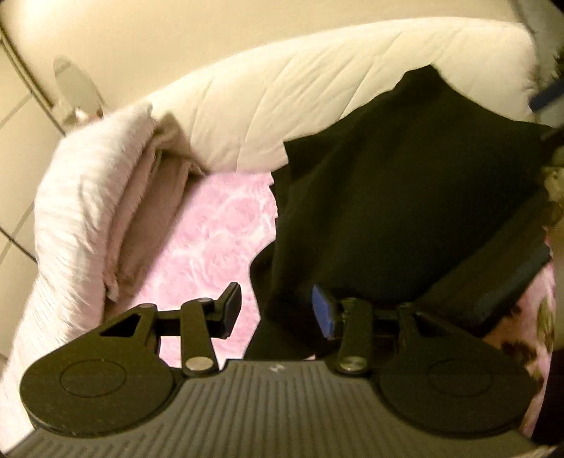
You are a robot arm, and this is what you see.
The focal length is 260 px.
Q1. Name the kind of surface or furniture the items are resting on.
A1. a bed with floral bedding

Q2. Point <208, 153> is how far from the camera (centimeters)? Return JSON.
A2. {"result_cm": 69.4}

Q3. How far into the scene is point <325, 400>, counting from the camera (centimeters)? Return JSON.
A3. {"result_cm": 4.9}

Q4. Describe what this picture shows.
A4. A black gripper reaches over a bed with pink and white floral bedding, where dark clothing or fabric is spread out near a cream padded headboard.

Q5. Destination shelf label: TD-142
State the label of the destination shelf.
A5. TD-142

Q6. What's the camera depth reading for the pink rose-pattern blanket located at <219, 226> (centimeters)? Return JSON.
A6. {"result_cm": 60.6}

